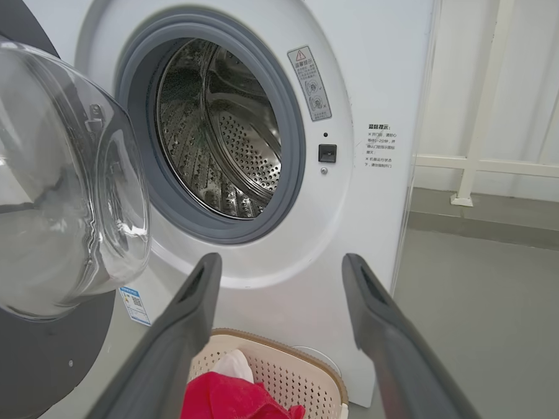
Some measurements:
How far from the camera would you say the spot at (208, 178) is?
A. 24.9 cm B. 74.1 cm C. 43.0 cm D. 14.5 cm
B

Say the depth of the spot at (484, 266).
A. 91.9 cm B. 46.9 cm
A

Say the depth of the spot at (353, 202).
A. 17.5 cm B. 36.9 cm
B

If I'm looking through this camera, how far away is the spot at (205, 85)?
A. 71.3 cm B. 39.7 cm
A

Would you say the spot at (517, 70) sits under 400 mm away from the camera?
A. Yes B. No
B

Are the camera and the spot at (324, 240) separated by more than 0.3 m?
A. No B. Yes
B

